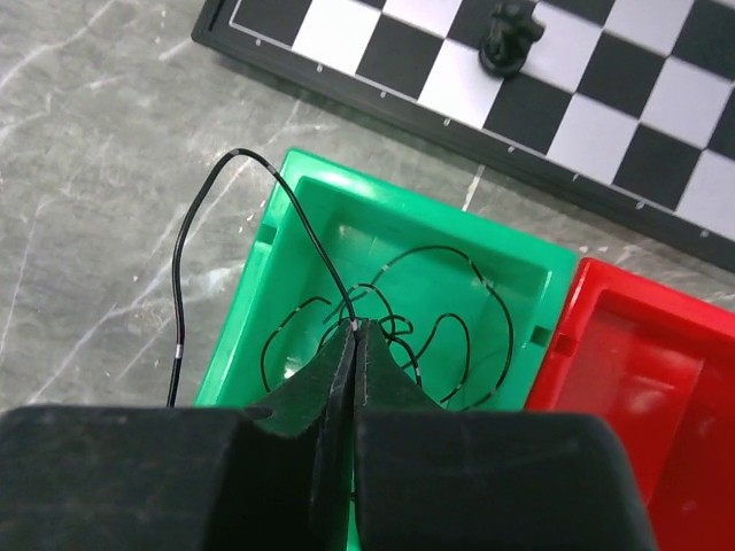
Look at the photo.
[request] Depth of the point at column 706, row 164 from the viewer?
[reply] Estimated at 225 millimeters.
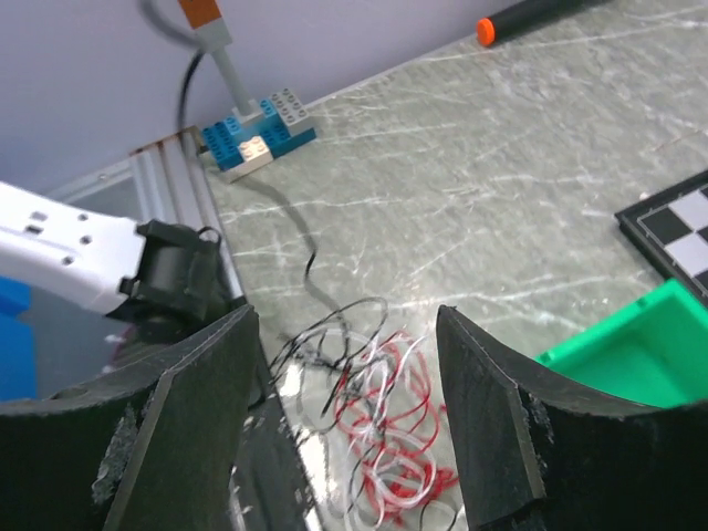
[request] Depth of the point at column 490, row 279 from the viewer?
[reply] Estimated at 441 millimeters.
